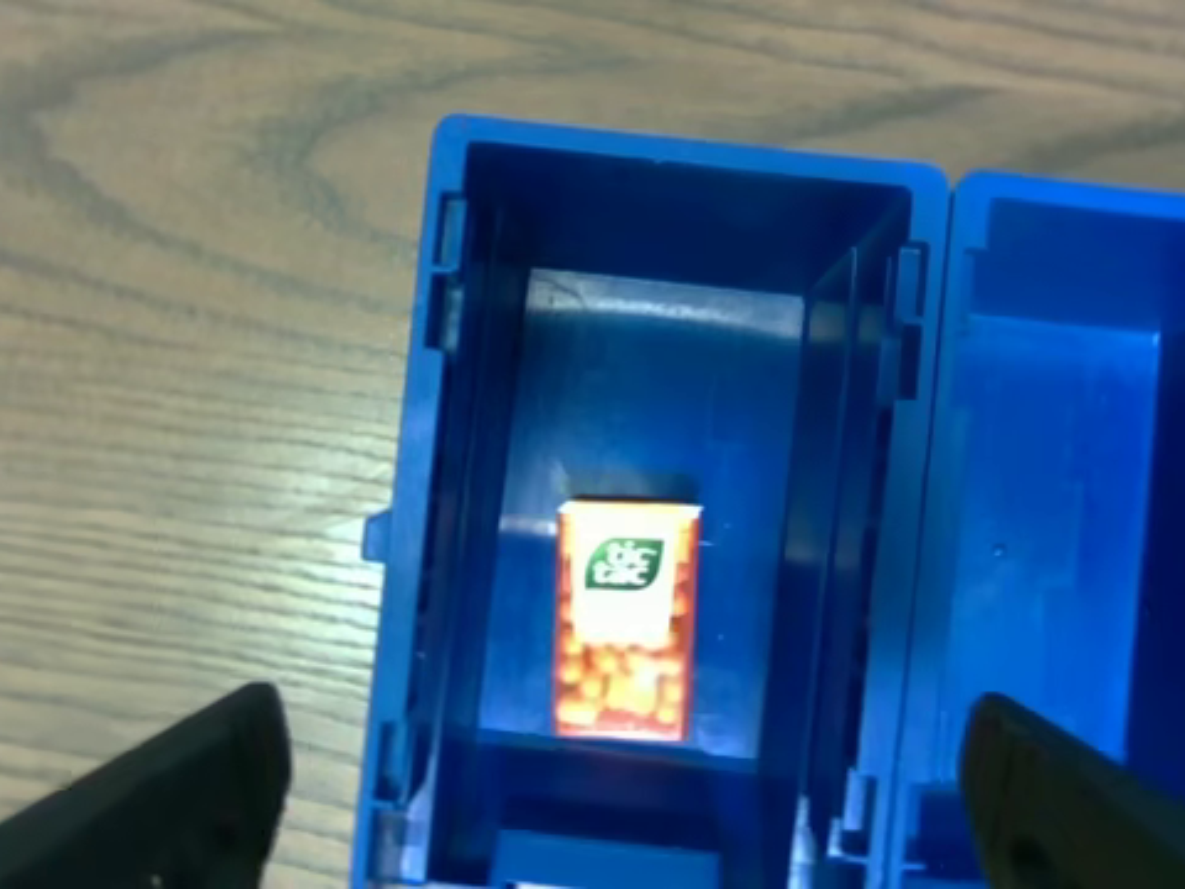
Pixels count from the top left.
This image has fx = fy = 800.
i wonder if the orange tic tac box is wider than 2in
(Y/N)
N.
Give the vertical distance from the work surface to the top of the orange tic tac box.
About 1.5in.
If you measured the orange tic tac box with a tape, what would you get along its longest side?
About 2.3in.
